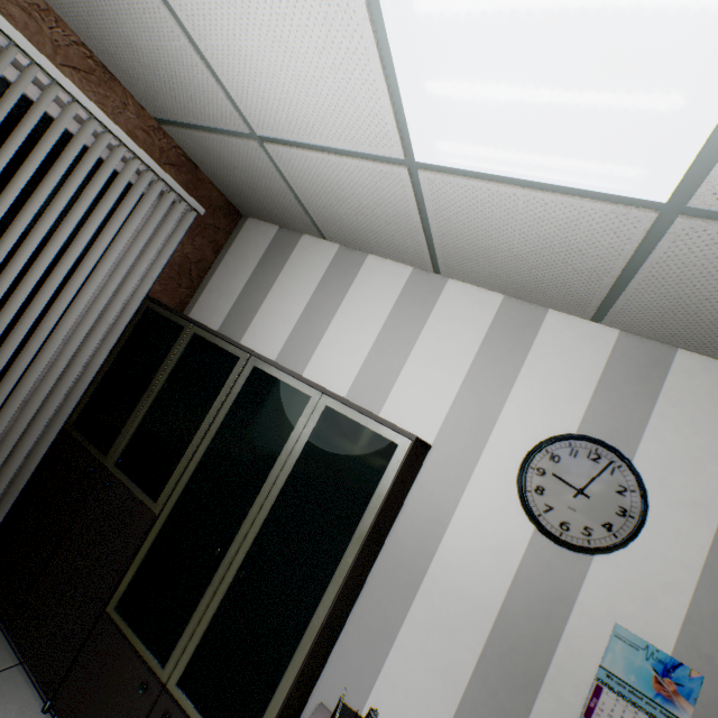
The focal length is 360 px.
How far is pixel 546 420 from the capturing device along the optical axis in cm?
205

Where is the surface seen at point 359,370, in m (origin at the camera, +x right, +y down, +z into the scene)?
(0.00, 0.08, 2.51)

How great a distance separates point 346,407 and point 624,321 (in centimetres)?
157

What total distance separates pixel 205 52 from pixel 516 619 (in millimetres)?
3093

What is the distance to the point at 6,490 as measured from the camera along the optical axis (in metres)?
2.56

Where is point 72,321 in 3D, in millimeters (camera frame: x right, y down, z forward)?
(-1915, -251, 2398)

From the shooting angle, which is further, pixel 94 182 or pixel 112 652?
pixel 94 182

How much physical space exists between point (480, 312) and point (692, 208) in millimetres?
1223

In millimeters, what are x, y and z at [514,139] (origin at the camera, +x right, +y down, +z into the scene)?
(549, -774, 1268)

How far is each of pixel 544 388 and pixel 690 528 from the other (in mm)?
895

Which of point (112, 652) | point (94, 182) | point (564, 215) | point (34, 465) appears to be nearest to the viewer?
point (564, 215)

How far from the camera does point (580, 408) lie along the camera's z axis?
2.01 meters

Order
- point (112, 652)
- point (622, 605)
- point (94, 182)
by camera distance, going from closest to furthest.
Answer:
1. point (622, 605)
2. point (112, 652)
3. point (94, 182)

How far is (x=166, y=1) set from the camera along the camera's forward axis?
1.48 m

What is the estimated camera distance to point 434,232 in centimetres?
205

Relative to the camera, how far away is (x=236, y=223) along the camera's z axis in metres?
3.35

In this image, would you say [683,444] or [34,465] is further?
[34,465]

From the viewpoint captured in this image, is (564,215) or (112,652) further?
(112,652)

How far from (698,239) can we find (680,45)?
70 centimetres

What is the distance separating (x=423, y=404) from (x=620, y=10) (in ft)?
6.05

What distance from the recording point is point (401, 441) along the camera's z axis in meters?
1.72

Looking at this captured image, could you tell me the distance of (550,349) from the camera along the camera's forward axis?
84.8 inches

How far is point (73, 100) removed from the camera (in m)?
2.02
